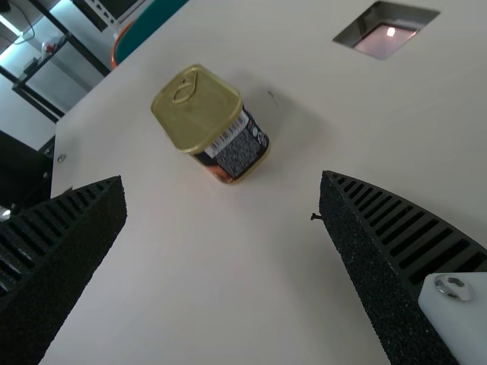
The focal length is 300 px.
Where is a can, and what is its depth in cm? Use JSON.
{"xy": [202, 113], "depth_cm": 21.0}
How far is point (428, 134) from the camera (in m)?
0.17
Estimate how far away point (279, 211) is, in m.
0.19
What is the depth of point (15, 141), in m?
0.43
